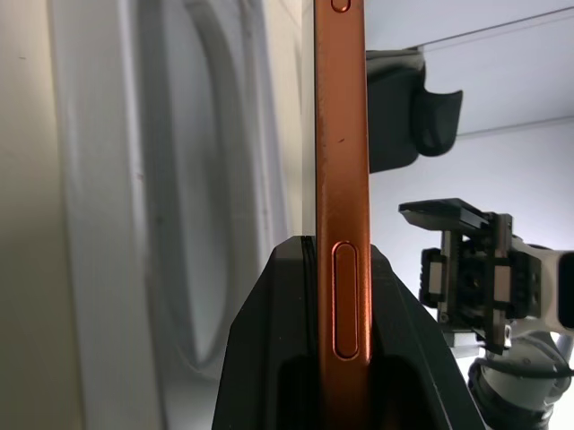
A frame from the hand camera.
Is the distance from the camera to pixel (x=527, y=392) greater than the distance to the phone at (x=341, y=160)? Write 1 for yes and 0 for no.
1
How much is the distance from pixel (x=304, y=337) to the phone at (x=341, y=160) (millimetres)? No need to be exact. Say it as you would aloud.
thirty-two millimetres
What distance is pixel (x=477, y=330) from the camera at (millimetres)? No need to be exact. Say it as you would aloud.
one hundred ninety-six millimetres
